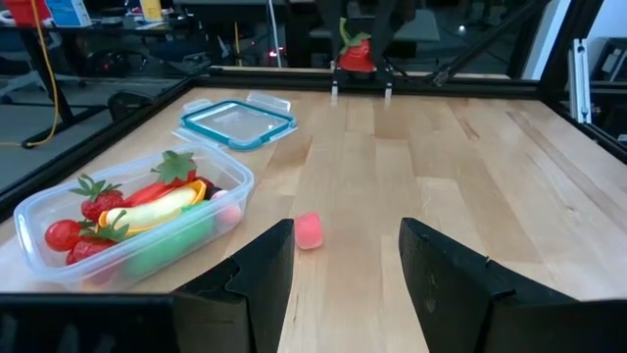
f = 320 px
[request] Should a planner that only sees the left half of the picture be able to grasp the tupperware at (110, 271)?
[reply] yes
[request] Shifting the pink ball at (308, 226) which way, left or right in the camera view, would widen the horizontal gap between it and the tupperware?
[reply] right
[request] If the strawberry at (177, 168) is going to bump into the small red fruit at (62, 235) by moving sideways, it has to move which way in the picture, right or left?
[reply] left
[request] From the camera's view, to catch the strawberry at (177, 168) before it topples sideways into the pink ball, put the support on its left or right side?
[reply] right
